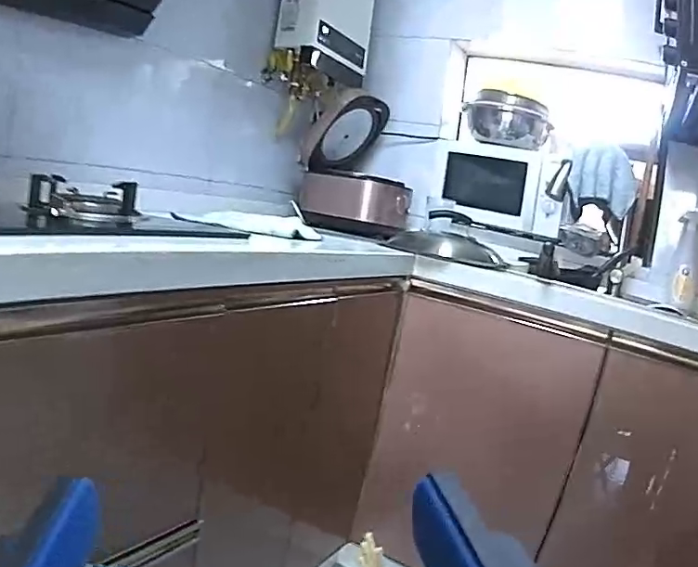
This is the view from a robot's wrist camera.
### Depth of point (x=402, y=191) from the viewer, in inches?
64.0 in.

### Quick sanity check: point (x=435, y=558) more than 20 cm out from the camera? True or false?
False.

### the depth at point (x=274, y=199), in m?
1.710 m.

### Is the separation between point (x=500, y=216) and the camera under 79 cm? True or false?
False.

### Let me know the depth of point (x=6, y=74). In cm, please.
87.6 cm.

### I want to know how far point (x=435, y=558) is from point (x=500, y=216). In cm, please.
162.0 cm.

